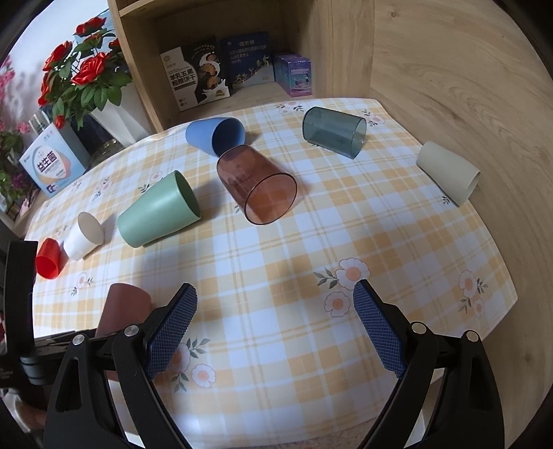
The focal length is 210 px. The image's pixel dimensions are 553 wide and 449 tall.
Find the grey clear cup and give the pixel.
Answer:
(334, 131)

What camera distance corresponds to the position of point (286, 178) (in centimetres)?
22.8

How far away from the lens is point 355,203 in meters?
0.268

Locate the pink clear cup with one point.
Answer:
[258, 185]

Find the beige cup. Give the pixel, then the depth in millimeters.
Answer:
(449, 173), 231 millimeters

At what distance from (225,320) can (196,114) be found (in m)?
0.573

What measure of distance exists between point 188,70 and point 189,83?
4.6 cm

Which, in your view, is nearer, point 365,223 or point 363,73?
point 365,223

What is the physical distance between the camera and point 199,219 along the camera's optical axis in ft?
0.848

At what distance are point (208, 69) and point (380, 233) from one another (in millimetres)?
627

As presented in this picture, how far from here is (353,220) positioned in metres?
0.254

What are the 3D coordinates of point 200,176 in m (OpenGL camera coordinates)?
(-0.117, 0.088, -0.330)

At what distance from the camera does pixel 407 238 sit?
23.1cm

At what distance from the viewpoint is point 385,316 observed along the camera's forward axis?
0.077 metres

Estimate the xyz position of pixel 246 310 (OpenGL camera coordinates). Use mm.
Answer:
(-26, -82, -208)

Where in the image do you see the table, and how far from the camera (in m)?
[311,242], 0.244 m

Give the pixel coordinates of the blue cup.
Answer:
(216, 135)

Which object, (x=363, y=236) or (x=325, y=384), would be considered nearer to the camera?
(x=325, y=384)

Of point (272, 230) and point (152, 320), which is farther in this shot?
point (272, 230)

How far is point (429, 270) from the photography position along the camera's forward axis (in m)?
0.204

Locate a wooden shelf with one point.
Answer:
(346, 45)

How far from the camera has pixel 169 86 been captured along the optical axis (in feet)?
1.572

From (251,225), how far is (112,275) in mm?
220
